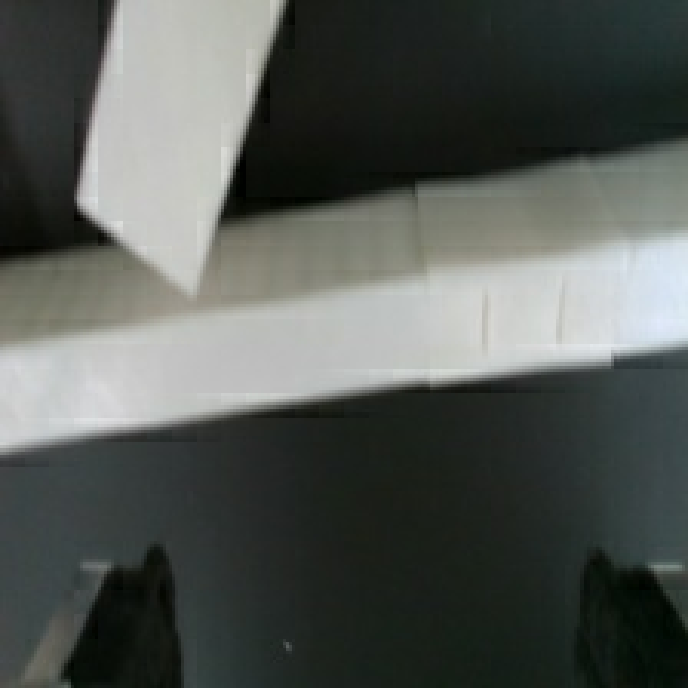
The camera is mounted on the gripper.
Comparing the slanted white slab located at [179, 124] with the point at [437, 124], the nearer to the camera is the slanted white slab located at [179, 124].
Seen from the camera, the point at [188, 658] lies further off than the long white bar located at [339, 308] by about 0.088 meters.
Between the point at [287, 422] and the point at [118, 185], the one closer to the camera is the point at [118, 185].
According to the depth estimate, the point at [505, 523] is 0.197 meters from the camera.
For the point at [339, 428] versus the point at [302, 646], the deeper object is the point at [302, 646].
